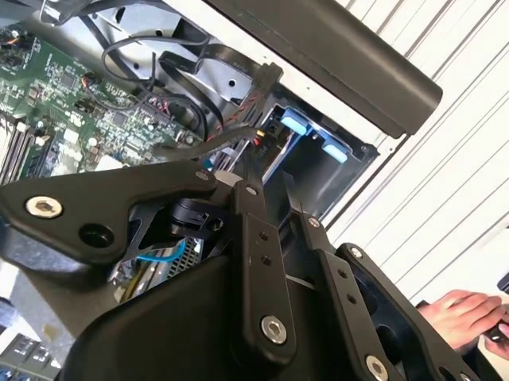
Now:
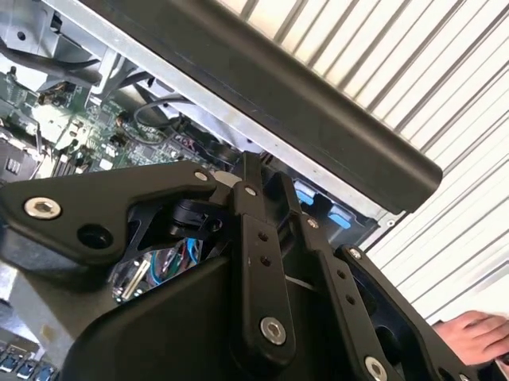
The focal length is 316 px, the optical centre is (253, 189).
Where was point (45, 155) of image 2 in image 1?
[0, 128]
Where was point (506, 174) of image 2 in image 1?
[487, 133]
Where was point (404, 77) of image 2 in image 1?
[385, 31]
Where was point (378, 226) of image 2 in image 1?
[378, 154]
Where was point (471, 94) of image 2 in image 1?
[451, 48]
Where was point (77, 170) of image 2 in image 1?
[37, 140]
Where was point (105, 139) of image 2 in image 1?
[69, 106]
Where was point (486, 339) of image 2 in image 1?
[471, 316]
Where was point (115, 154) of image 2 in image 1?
[81, 123]
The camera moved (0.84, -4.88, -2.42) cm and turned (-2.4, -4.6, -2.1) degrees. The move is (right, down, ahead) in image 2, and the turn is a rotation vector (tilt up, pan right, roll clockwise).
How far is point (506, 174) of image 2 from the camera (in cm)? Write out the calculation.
Same point in image 1: (487, 133)
Lens distortion: small
With the camera's turn undone = (487, 133) rotated by (2.4, 4.6, 2.1) degrees = (533, 125)
Parallax in y = 125 - 174 = -49 px
Pixels from centre = 125 - 189 = -64 px
Depth = (focal length * move down - pixels from centre * move ahead) / parallax = (316 * (-4.88) - (-64) * (-2.42)) / (-49) = (-1542.08 - 154.88) / (-49) = -1696.96 / (-49) = 34.6 cm
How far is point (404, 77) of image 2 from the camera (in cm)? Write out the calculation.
Same point in image 1: (385, 31)
Lens distortion: small
With the camera's turn undone = (385, 31) rotated by (2.4, 4.6, 2.1) degrees = (426, 13)
Parallax in y = 13 - 77 = -64 px
Pixels from centre = 13 - 189 = -176 px
Depth = (focal length * move down - pixels from centre * move ahead) / parallax = (316 * (-4.88) - (-176) * (-2.42)) / (-64) = (-1542.08 - 425.92) / (-64) = -1968 / (-64) = 30.8 cm
